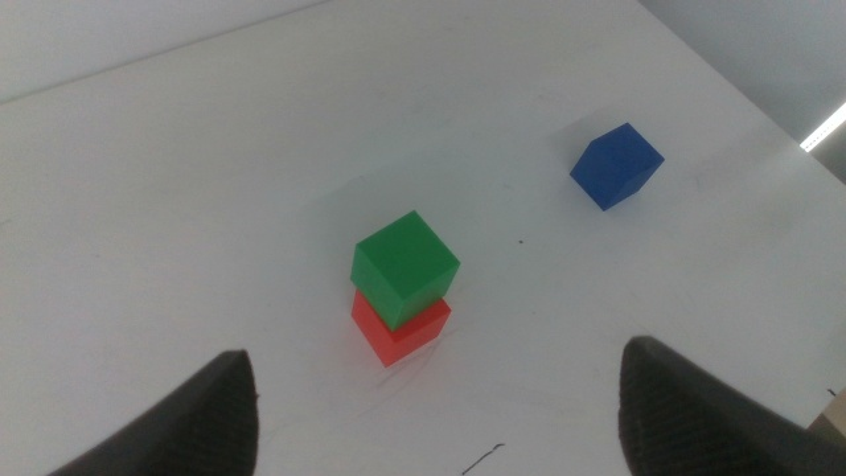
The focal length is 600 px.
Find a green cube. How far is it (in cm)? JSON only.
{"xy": [406, 263], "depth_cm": 38.1}
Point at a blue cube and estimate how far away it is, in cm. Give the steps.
Pixel: (621, 160)
Endpoints: (588, 192), (643, 137)
Size in pixels = √((643 − 588)² + (192 − 137)²) = 78 px
Actual size ≈ 7.0 cm
Distance = focal length × actual size / size in pixels = 600 × 7.0 / 78 = 53.8 cm
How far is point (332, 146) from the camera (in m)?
0.571
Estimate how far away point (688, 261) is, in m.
0.554
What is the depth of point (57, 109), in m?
0.540
